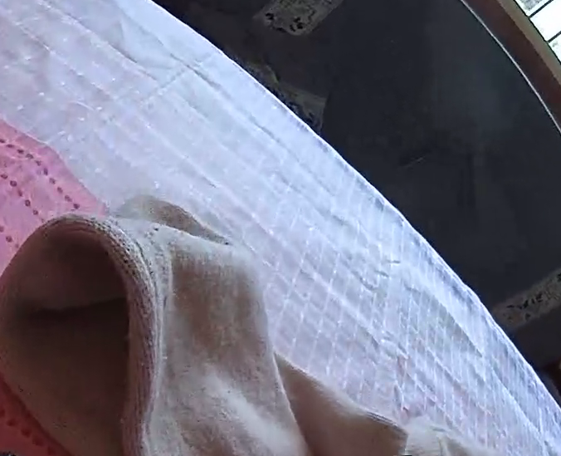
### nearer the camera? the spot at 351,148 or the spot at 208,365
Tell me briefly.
The spot at 208,365.

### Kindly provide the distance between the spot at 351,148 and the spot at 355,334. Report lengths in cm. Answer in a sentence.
That's roughly 95.8 cm.

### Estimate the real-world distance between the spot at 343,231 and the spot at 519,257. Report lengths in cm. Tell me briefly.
Looks like 109.9 cm.

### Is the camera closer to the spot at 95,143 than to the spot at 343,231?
Yes.

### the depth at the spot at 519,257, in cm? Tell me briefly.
130.7 cm from the camera.

